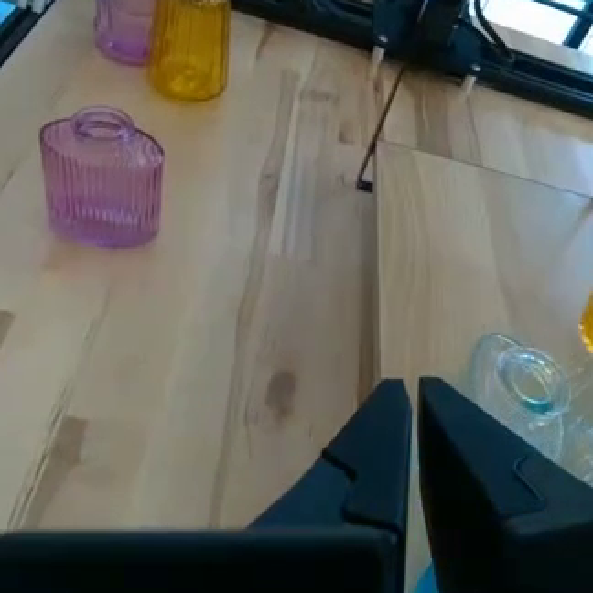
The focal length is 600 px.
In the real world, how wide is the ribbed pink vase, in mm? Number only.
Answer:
66
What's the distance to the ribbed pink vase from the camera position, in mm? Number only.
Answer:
343
